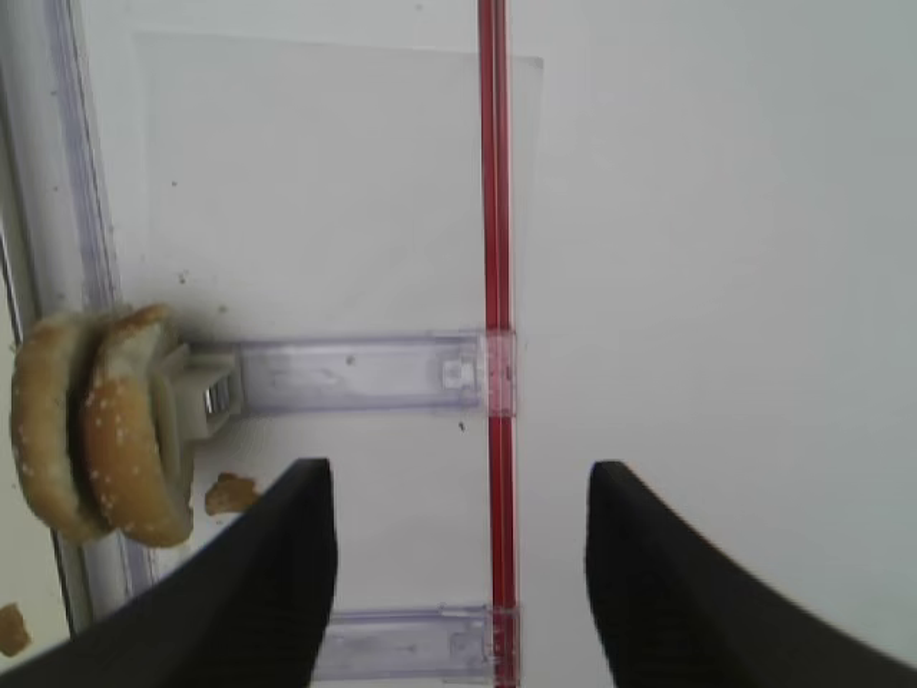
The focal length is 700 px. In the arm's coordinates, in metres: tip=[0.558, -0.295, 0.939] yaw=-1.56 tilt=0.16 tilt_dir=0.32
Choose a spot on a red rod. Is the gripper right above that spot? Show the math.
Red rod: at (492, 32)
Spot straight below the gripper: (478, 289)
Offset right in the image ≈ 0.003 m
Offset up in the image ≈ 0.100 m
Image right, in the arm's axes = (cos(yaw), sin(yaw)) = (cos(-1.56), sin(-1.56)) = (0.011, -1.000)
Image up, in the arm's axes = (-sin(yaw), cos(yaw)) = (1.000, 0.011)
Move = offset right · image right + offset up · image up = 0.003 · (0.011, -1.000) + 0.100 · (1.000, 0.011) = (0.100, -0.002) m
Target = tip + move = (0.558, -0.295) + (0.100, -0.002) = (0.658, -0.297) m
Length of the move = √(0.100² + (-0.002)²) = 0.100 m
Lined up (within 0.02 m)? 0.100 ≥ 0.02, so no
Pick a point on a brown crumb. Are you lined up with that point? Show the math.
Brown crumb: at (234, 493)
Spot straight below the gripper: (478, 289)
Offset right in the image ≈ -0.107 m
Offset up in the image ≈ -0.093 m
Image right, in the arm's axes = (cos(yaw), sin(yaw)) = (cos(-1.56), sin(-1.56)) = (0.011, -1.000)
Image up, in the arm's axes = (-sin(yaw), cos(yaw)) = (1.000, 0.011)
Move = offset right · image right + offset up · image up = -0.107 · (0.011, -1.000) + (-0.093) · (1.000, 0.011) = (-0.094, 0.106) m
Target = tip + move = (0.558, -0.295) + (-0.094, 0.106) = (0.464, -0.189) m
Length of the move = √((-0.094)² + 0.106²) = 0.142 m
Lined up (within 0.02 m)? 0.142 ≥ 0.02, so no
